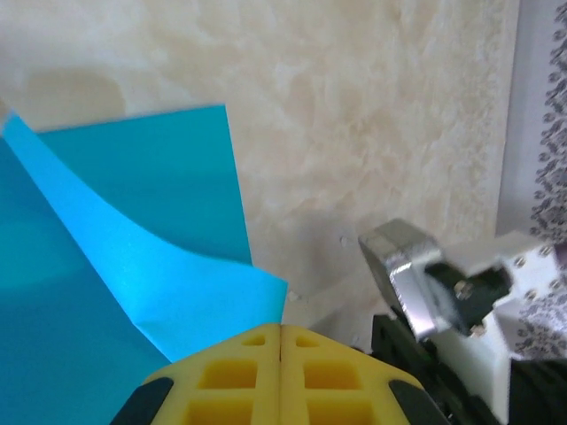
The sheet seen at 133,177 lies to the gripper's left.
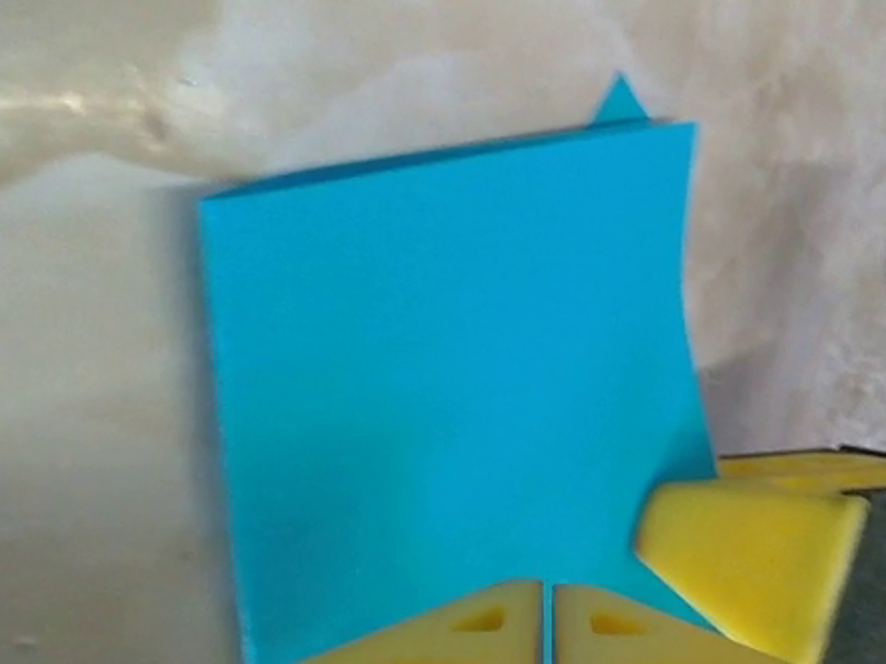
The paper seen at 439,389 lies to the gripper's left.
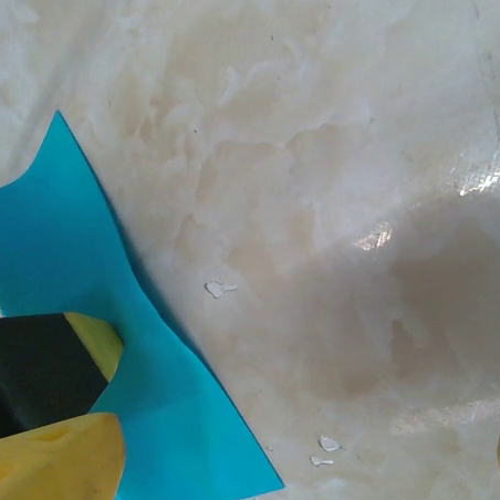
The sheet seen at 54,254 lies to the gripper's left.
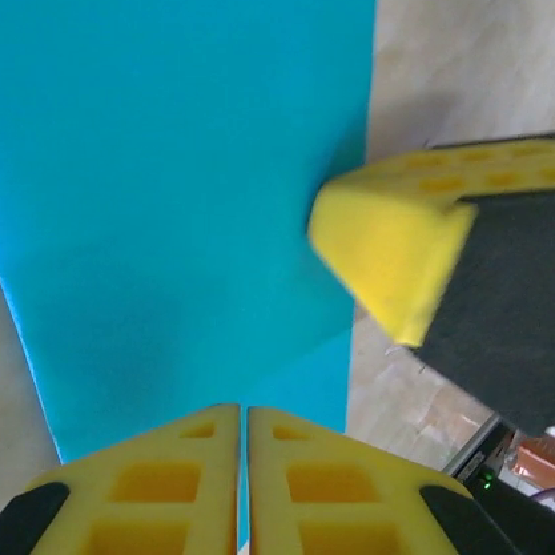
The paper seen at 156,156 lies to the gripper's left.
